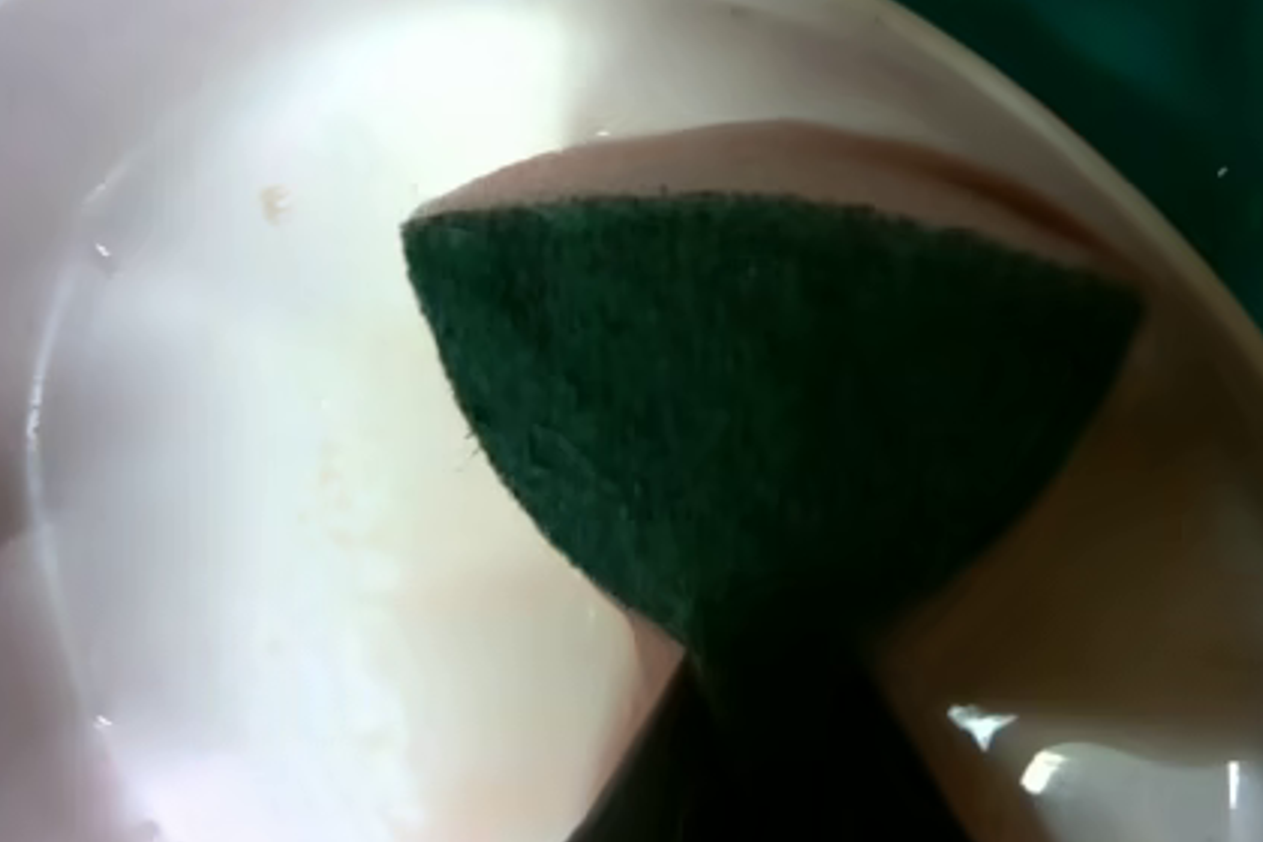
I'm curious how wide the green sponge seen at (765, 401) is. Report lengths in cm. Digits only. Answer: 5
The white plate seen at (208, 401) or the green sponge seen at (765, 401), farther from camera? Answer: white plate
